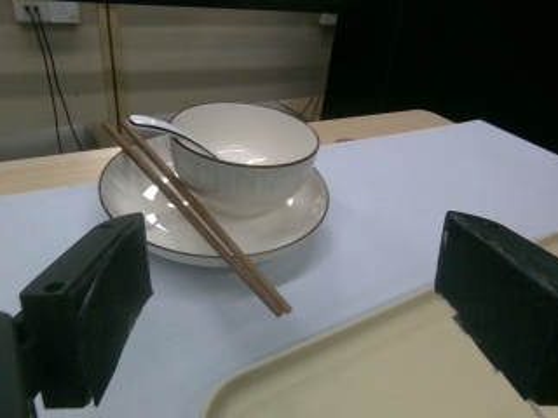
the spot at column 299, row 67 distance from lens: 1.814 metres.
depth of the spot at column 0, row 20: 1.036 metres.
far object the spot at column 403, row 225 vs the spot at column 149, row 54: The spot at column 149, row 54.
the spot at column 9, row 72 depth (from camera): 1.116 metres.
depth at the spot at column 208, row 35: 1.456 metres.
